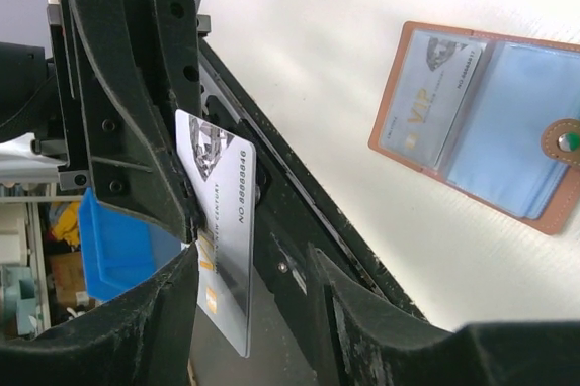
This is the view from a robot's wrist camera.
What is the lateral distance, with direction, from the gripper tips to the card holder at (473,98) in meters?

Looks like 0.144 metres right.

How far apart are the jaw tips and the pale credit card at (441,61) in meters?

The gap is 0.221 metres.

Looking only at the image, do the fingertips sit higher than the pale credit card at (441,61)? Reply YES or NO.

NO.

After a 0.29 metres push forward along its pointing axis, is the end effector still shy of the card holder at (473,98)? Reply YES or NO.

NO

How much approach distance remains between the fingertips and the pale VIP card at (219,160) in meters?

About 0.017 metres, forward only.

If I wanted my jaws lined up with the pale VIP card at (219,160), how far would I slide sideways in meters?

For the pale VIP card at (219,160): 0.010 metres left.

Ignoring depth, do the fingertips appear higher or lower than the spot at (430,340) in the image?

In the image, the fingertips appear higher than the spot at (430,340).

